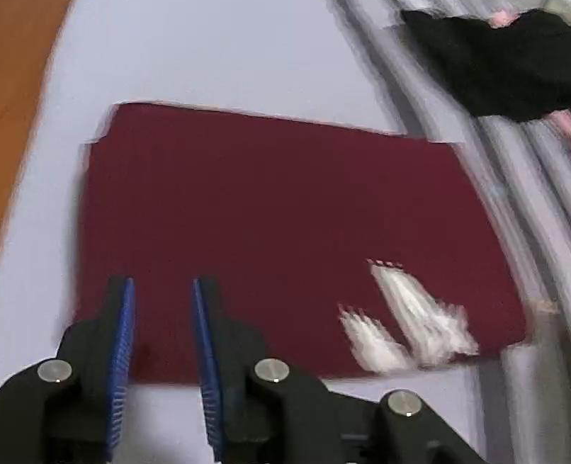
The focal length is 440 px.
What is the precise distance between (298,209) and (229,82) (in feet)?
0.488

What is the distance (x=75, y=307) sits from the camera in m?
0.179

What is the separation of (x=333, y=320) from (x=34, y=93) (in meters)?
0.994

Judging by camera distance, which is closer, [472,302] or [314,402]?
[314,402]

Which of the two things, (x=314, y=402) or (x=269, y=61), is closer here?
(x=314, y=402)

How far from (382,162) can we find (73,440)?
0.274 metres

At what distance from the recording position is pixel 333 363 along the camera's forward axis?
0.211m

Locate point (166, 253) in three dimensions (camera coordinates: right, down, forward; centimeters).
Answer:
(-5.8, 1.1, 20.7)

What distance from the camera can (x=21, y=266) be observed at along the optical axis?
205mm

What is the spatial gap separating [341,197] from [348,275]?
0.054 m

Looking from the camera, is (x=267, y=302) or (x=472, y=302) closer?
(x=267, y=302)

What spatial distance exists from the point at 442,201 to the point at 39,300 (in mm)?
266

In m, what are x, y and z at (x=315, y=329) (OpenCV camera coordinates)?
(0.016, 0.048, 0.214)

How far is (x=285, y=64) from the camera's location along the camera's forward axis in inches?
14.82

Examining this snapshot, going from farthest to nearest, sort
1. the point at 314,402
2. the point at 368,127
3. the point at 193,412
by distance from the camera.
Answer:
the point at 368,127, the point at 193,412, the point at 314,402

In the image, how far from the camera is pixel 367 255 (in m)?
0.248

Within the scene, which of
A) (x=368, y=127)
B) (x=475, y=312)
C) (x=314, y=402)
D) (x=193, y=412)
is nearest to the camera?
(x=314, y=402)

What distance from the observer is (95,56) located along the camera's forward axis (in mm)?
309

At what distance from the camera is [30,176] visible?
0.767 feet

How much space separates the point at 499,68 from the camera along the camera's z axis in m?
0.459

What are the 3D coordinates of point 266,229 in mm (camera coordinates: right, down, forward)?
(-10, -1, 235)

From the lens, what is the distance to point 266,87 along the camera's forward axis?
350 millimetres

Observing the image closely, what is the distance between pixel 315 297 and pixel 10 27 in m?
1.249
